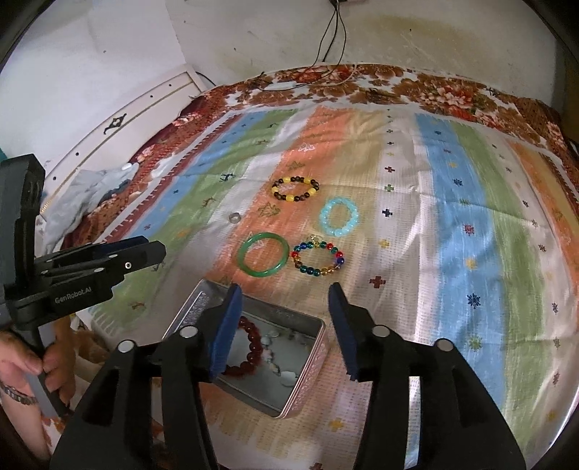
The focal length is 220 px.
- Tell me by how much the white headboard at (144, 105) is farther from the camera than the shiny metal tin at (311, 357). Round it. Write numbers in words.
- Sixty-four centimetres.
- What is the depth value of the spot at (301, 368)? Round it. Write numbers in words.
- Twenty centimetres.
- which of the spot at (307, 199) and the spot at (220, 159) does the camera see from farther away
- The spot at (220, 159).
- am i right that the spot at (261, 289) is further from camera than the spot at (362, 129)
True or false?
- False.
- Find the depth of the spot at (127, 204). Round it. Write numbers in words.
- Fifty-one centimetres.
- Can you tell how far the spot at (150, 195) is from the camera? Round it. Write numbers in words.
- Fifty-two centimetres.
